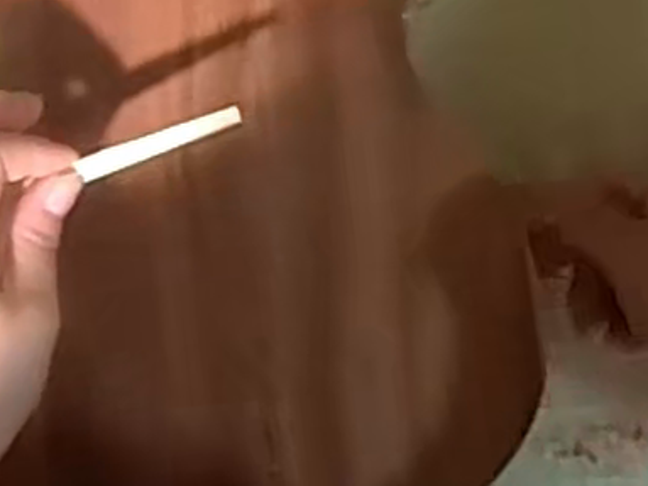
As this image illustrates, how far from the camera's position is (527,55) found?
0.546 metres

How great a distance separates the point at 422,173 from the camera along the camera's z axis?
0.482 metres

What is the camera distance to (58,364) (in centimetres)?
47.7

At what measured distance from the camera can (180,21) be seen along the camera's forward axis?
1.606 feet

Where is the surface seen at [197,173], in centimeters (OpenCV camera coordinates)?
(-5.3, -2.9, 48.3)

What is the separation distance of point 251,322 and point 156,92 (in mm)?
103

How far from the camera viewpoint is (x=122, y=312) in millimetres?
481

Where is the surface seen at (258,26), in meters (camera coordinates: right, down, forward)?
(-0.028, -0.091, 0.489)

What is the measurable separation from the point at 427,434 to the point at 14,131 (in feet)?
0.654

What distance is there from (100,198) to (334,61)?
0.112 metres

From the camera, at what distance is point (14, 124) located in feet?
1.370

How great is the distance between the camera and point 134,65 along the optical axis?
487 millimetres

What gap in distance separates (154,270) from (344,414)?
0.314 feet

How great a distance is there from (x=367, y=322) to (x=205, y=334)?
0.215 ft

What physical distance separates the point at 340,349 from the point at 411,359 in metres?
0.028

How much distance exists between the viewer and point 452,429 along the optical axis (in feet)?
1.560

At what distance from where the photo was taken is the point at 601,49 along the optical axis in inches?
21.64

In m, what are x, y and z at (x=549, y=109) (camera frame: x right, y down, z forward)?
(0.099, -0.060, 0.541)
